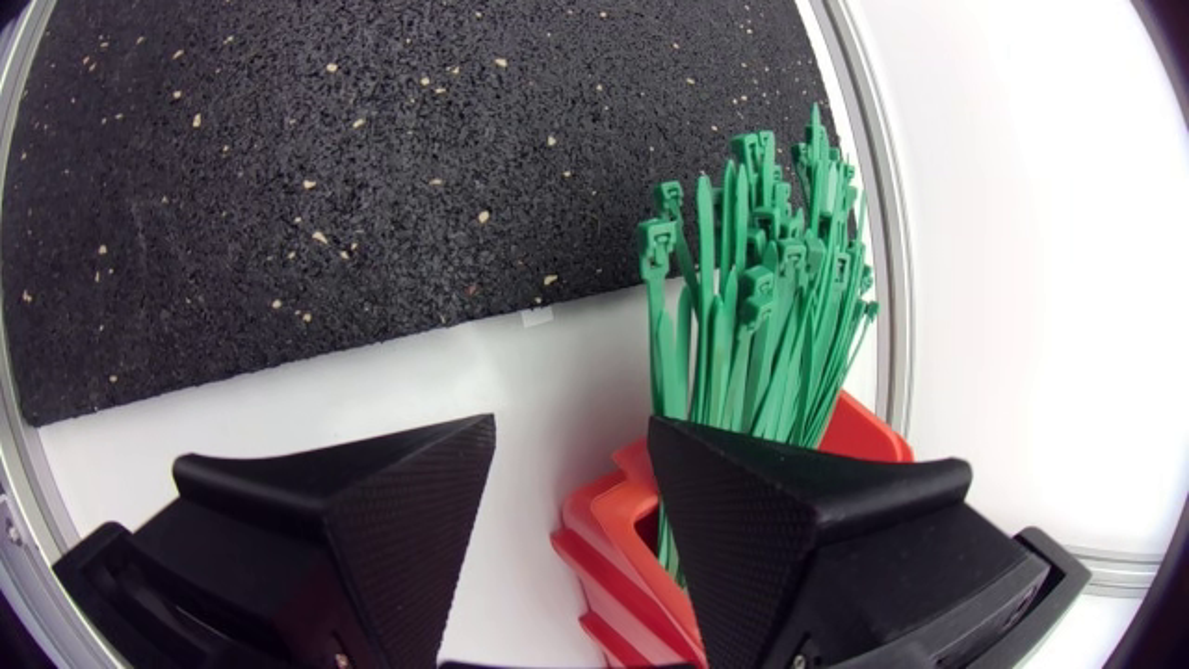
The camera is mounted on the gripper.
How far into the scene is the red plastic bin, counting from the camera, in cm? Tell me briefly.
Maybe 12.5 centimetres.
